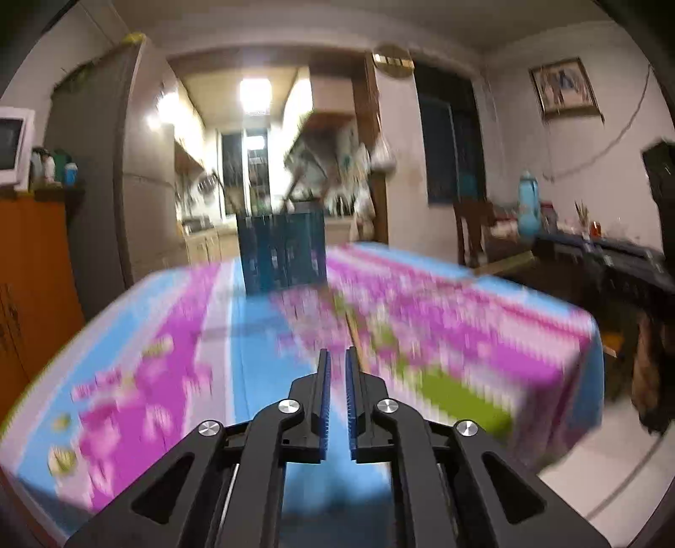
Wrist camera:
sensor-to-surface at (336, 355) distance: 24 cm
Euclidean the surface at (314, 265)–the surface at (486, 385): 33 cm
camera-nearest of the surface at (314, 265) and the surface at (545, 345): The surface at (545, 345)
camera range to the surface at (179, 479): 5 cm
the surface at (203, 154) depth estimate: 284 cm
